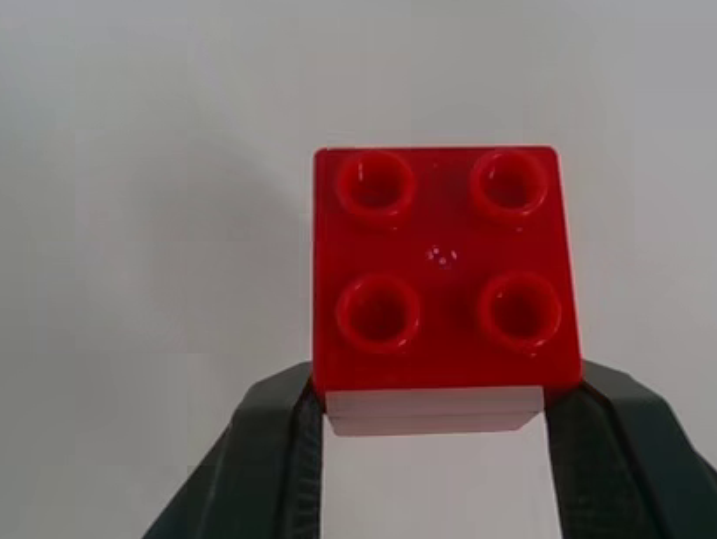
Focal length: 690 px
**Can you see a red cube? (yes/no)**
yes

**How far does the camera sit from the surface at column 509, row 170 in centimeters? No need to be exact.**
9 centimetres

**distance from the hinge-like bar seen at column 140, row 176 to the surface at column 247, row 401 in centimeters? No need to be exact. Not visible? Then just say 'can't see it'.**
can't see it

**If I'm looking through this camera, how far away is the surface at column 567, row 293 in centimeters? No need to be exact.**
8 centimetres

